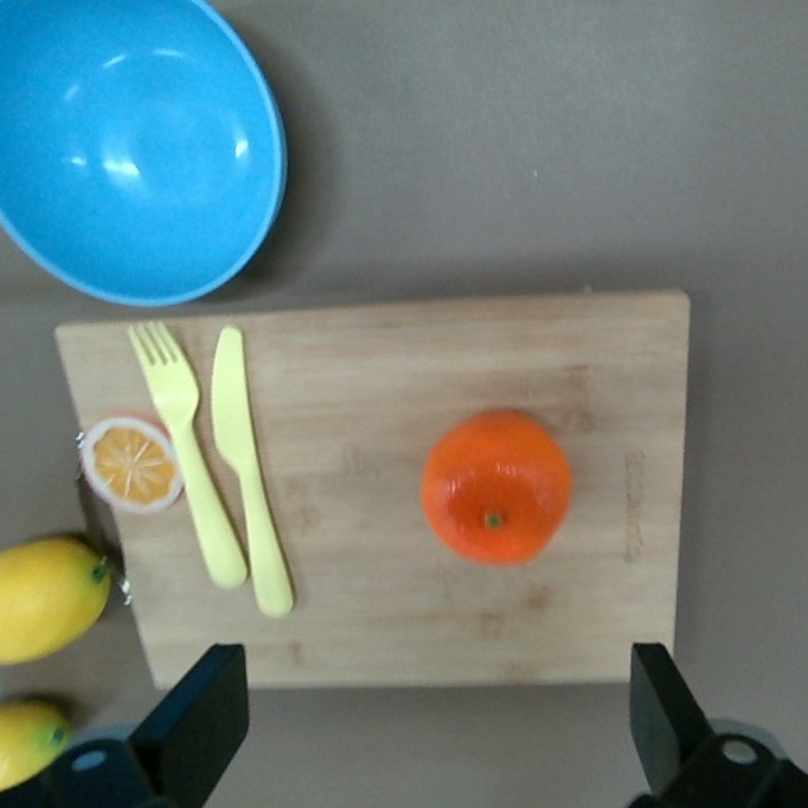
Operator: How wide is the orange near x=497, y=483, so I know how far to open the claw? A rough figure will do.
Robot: Around 7 centimetres
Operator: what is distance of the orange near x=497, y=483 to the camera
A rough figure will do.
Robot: Around 30 centimetres
